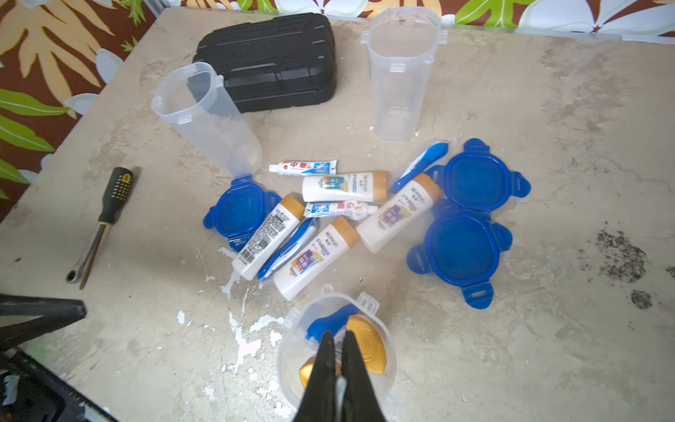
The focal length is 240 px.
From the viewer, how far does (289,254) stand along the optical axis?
1.052ft

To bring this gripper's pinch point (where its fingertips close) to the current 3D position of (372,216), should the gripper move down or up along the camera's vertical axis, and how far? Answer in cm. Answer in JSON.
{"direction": "up", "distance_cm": 4.3}

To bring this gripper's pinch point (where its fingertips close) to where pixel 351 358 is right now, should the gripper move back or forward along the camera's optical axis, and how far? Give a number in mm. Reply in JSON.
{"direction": "back", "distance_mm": 18}

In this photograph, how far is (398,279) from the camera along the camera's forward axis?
0.30m

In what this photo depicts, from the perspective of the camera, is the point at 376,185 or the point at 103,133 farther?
the point at 103,133

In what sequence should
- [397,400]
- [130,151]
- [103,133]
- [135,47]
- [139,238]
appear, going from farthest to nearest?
[135,47] > [103,133] > [130,151] > [139,238] > [397,400]

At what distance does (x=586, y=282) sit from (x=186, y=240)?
53.0cm

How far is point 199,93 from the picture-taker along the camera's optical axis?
31.0 cm

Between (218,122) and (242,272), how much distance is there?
179 millimetres

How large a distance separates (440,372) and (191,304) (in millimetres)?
331

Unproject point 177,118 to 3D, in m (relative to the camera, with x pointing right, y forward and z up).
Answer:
(-0.174, 0.260, 0.094)

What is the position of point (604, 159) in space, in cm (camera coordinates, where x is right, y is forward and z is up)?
(35.4, 31.1, 6.2)

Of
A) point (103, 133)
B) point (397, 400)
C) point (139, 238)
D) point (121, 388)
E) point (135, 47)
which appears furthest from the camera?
point (135, 47)

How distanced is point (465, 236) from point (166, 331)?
1.367ft

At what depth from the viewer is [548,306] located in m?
0.27

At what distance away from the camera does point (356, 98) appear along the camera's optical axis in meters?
0.41

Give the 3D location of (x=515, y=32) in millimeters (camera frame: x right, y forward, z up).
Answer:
(325, 427, 298)

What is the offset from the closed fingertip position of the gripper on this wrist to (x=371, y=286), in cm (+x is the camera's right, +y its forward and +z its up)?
(4.5, 20.9, -4.1)

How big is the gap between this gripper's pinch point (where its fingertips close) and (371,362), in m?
0.08

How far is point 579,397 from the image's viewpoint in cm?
23.8

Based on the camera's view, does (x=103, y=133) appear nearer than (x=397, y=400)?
No

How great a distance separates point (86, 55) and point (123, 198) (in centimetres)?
40.1

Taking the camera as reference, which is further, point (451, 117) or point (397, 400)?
point (451, 117)

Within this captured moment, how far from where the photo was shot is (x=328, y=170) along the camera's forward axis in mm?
362

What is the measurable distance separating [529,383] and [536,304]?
0.08 m

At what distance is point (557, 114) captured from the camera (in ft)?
1.13

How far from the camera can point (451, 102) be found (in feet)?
1.24
